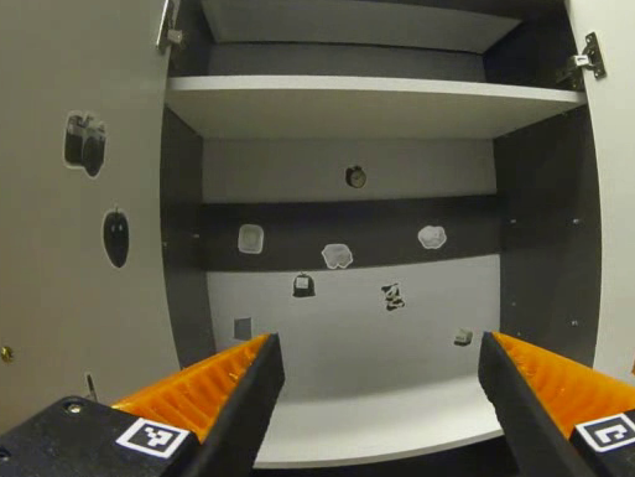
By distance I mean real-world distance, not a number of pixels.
From the spot at pixel (540, 214) to the spot at pixel (505, 208) it is 94 millimetres.
The spot at pixel (505, 208) sits 558 millimetres from the camera.
The depth at the spot at pixel (293, 212) is 585 millimetres.
The image puts the spot at pixel (405, 1) at a depth of 388 millimetres.
Of the spot at pixel (540, 214) and the spot at pixel (579, 34), the more remote from the camera is the spot at pixel (540, 214).
Looking through the camera, the spot at pixel (154, 55) is about 290 millimetres away.
The spot at pixel (610, 50) lies at roughly 276 millimetres from the camera.
